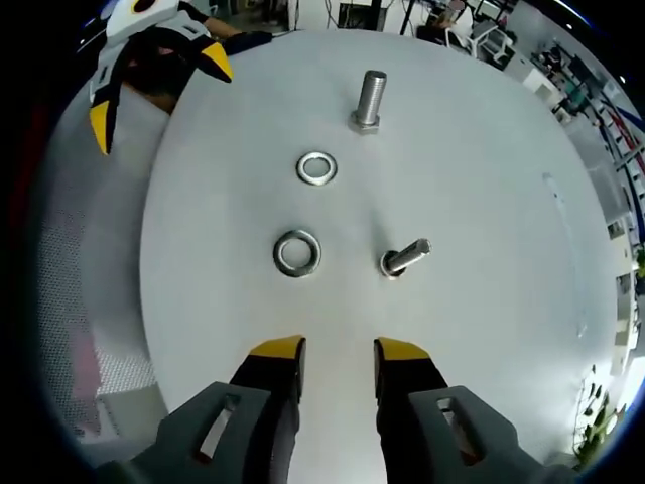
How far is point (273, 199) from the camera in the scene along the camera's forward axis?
16.9 centimetres

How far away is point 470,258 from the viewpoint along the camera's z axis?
0.539ft

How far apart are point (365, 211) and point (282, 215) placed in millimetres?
66

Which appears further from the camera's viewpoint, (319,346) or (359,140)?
(359,140)

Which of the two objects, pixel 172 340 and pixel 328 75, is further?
pixel 328 75

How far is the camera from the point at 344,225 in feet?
0.542

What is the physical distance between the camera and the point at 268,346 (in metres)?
0.088

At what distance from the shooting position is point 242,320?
0.465ft

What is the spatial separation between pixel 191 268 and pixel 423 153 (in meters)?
0.244

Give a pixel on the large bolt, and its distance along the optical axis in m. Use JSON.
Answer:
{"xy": [370, 100], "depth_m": 0.155}

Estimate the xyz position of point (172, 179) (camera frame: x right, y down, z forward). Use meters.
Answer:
(-0.166, -0.069, 0.172)

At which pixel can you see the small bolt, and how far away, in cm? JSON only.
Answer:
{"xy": [405, 256], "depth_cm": 12.2}

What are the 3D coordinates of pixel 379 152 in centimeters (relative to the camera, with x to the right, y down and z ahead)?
(4.6, -8.9, 18.8)

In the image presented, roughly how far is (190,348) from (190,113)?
28.1 centimetres

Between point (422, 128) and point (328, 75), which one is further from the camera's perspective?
point (328, 75)

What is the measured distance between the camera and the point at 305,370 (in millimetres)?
134

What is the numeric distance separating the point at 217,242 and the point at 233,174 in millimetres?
65

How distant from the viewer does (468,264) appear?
6.40 inches

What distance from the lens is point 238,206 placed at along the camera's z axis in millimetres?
166
